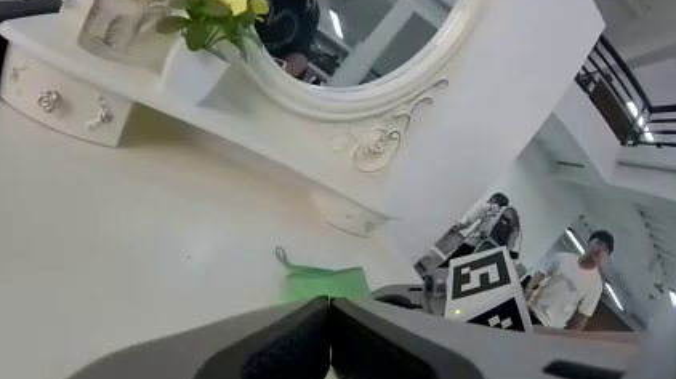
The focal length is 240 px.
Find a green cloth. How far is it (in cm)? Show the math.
Location: (305, 283)
Edge pixels: (286, 274), (363, 270)
Size in the image = sqrt((363 - 286)^2 + (274 - 270)^2) = 77 px
Actual size ≈ 8.8 cm
Distance from the camera = focal length * actual size / size in the image = 240 * 8.8 / 77 = 27.4 cm
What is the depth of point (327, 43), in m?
2.86
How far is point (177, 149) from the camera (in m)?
0.34
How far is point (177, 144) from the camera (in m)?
0.35
